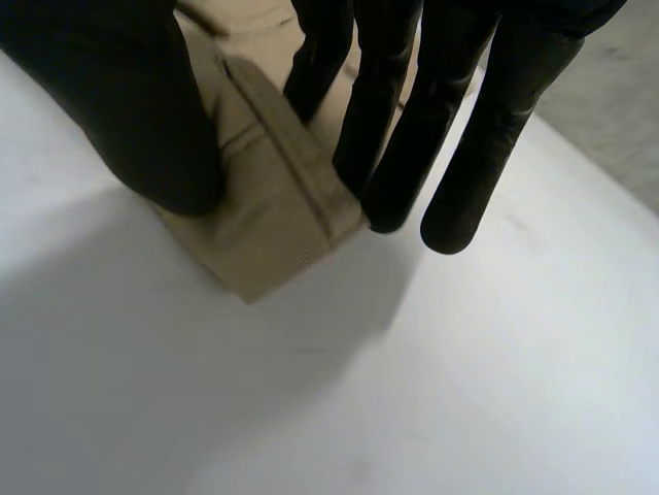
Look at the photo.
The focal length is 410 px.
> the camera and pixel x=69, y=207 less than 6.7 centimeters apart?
no
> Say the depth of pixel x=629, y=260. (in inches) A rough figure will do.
14
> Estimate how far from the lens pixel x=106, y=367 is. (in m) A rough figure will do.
0.09
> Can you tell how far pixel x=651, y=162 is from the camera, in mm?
534
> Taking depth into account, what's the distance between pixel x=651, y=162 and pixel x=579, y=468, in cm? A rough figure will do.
54
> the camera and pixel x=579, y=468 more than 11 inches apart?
no
